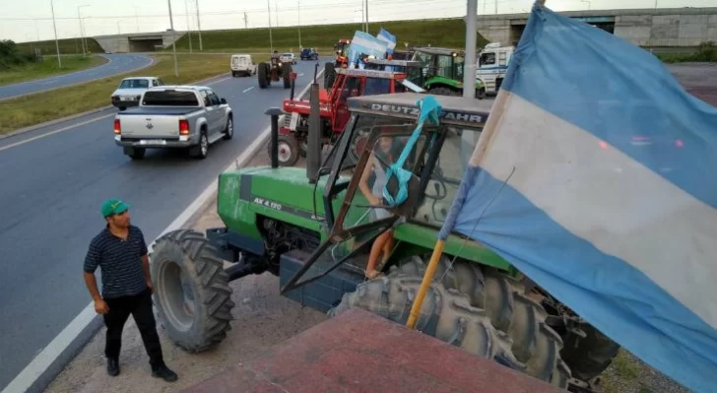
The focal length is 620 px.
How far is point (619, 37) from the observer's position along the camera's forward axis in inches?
113

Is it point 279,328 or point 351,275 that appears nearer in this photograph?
point 351,275

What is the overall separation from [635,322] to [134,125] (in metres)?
14.1

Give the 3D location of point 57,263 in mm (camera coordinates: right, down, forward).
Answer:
(-3927, 874, 8141)

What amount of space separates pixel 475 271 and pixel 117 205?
2.87 metres

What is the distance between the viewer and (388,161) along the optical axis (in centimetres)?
401

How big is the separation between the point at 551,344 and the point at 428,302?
814 millimetres

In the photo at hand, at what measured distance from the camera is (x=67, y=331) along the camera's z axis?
244 inches

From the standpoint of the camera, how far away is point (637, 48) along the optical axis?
9.11 ft

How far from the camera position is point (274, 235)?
592 centimetres

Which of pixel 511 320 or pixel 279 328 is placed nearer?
pixel 511 320

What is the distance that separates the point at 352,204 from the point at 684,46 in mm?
75386

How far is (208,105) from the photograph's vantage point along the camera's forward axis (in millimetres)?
17031

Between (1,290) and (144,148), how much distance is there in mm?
8257

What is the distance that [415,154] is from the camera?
158 inches

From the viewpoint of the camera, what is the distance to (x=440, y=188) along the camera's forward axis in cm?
407

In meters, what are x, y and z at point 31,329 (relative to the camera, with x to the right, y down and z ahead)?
(-3.30, 1.34, 6.28)

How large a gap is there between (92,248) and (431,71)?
71.0 feet

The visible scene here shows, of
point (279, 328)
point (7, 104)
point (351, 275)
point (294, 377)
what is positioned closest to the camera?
point (294, 377)

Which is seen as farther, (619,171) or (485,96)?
(485,96)

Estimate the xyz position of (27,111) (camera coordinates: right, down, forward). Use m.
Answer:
(-13.36, -3.41, 25.14)

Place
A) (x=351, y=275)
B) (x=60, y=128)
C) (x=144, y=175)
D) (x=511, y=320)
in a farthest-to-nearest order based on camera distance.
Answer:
1. (x=60, y=128)
2. (x=144, y=175)
3. (x=351, y=275)
4. (x=511, y=320)

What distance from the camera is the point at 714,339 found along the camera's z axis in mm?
2430
